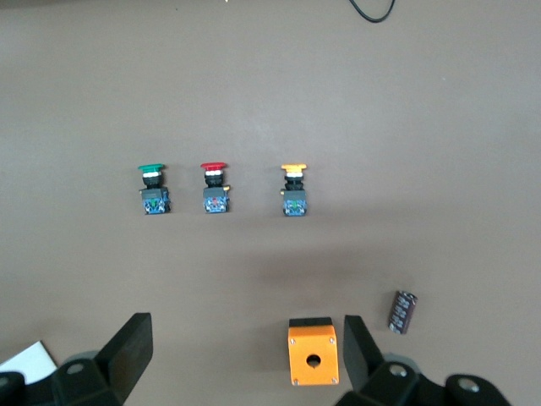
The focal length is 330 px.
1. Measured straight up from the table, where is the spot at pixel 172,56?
0.0 cm
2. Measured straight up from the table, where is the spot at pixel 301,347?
6.2 cm
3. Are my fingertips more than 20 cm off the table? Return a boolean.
True
